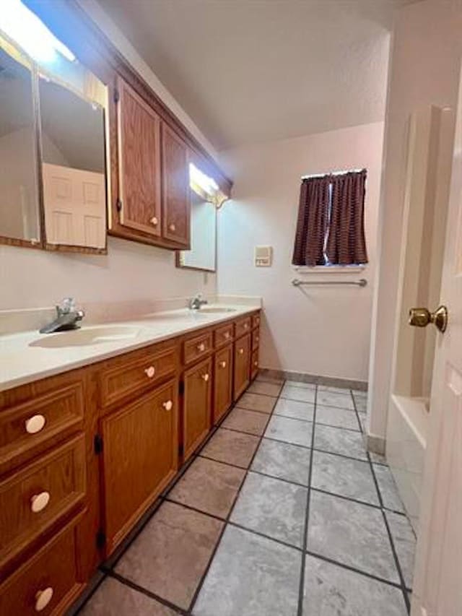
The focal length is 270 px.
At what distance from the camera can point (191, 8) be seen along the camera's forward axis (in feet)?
4.70

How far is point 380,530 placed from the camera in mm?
1131

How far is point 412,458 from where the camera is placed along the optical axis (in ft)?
3.92

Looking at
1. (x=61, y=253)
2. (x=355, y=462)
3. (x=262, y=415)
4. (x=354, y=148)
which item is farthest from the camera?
(x=354, y=148)

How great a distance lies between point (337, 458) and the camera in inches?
63.4

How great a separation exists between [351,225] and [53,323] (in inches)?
96.2

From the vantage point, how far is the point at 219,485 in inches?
53.9

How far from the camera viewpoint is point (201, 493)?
132 centimetres

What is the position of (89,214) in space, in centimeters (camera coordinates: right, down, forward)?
(-71, -47, 137)

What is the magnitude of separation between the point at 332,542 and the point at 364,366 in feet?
6.03

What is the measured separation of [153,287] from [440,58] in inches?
83.2

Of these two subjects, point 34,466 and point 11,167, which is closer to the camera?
point 34,466

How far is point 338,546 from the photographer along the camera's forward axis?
1.05 m

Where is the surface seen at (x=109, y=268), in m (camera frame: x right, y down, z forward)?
(-0.70, -0.23, 1.57)

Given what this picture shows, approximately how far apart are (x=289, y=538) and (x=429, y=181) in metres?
1.79

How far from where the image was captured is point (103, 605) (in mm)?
853

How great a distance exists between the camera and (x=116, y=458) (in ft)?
3.07

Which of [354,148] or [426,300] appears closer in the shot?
[426,300]

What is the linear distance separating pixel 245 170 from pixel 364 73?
4.24ft

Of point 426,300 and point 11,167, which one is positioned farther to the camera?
point 426,300

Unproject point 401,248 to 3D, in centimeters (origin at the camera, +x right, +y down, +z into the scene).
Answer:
(96, -33, 153)

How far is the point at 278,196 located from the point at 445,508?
271 cm

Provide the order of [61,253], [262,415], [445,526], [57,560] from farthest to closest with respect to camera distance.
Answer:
[262,415]
[61,253]
[57,560]
[445,526]
